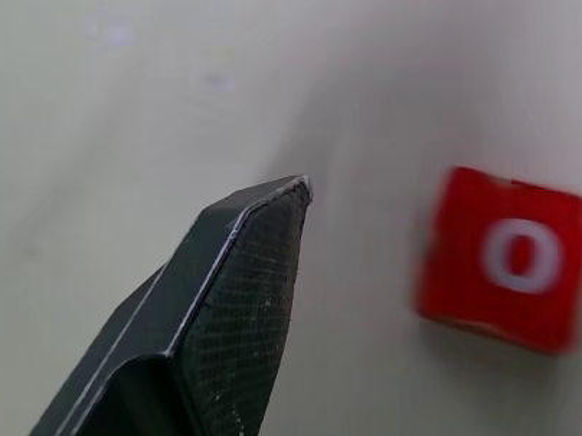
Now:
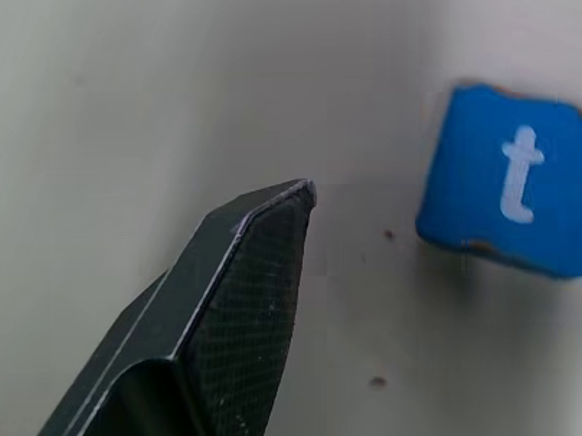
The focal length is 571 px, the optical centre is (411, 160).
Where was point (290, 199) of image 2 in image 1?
on the gripper
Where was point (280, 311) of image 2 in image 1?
on the gripper
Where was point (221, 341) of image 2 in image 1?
on the gripper
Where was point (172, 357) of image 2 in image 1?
on the gripper
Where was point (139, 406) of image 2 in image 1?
on the gripper
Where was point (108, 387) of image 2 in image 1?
on the gripper
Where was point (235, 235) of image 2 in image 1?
on the gripper
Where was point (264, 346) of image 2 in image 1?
on the gripper
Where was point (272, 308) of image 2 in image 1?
on the gripper
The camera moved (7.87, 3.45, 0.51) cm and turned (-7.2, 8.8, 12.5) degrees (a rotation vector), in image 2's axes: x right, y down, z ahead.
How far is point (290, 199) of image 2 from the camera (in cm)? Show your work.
Match in image 1: it moves with the camera, so can't triangulate
Depth ~ 8.9 cm
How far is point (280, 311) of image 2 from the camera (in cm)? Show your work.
Match in image 1: it moves with the camera, so can't triangulate
Depth ~ 8.2 cm
